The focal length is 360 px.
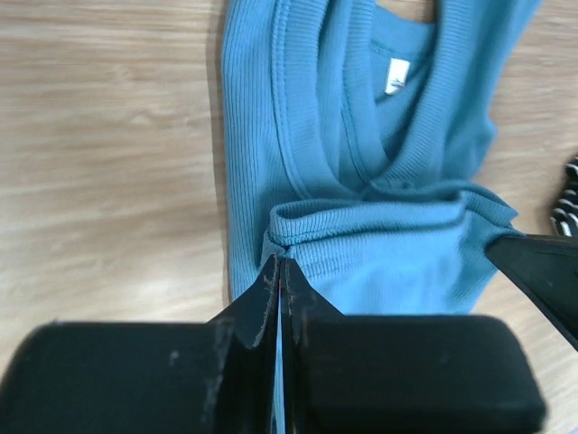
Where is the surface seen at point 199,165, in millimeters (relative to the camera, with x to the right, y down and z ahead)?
(-39, -23, 151)

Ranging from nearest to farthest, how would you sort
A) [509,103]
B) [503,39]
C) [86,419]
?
[86,419] < [503,39] < [509,103]

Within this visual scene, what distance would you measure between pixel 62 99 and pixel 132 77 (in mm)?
25

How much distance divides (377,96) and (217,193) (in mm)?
91

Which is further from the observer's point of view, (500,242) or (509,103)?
(509,103)

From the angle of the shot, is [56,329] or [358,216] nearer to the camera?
[56,329]

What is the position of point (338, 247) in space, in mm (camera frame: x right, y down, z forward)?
(21, 12, 156)

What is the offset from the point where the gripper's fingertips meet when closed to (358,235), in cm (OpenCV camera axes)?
(3.4, -1.1, 0.9)

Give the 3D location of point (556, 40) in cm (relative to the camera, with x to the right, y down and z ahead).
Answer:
(16.8, -11.2, 22.1)

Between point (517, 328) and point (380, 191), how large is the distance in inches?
9.98

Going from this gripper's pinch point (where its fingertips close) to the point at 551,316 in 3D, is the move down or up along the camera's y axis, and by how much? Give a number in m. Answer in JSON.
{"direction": "down", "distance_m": 0.027}

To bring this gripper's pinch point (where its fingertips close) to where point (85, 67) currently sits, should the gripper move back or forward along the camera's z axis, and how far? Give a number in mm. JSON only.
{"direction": "back", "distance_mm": 26}

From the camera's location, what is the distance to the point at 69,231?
5.43 inches

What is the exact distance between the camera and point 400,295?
19.0 cm

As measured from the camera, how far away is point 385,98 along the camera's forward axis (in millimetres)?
176

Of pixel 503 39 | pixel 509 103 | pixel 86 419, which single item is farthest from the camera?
pixel 509 103

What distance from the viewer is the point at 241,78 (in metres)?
0.138

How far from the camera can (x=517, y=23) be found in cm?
17.4

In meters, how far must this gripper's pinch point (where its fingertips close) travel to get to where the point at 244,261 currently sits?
0.025

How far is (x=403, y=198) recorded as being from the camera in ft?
0.576

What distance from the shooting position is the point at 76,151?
130 millimetres

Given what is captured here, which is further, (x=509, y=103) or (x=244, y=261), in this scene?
(x=509, y=103)

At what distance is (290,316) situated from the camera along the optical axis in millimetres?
83

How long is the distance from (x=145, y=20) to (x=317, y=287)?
0.422ft

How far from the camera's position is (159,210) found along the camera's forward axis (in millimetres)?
150

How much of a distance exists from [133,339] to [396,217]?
0.478 ft
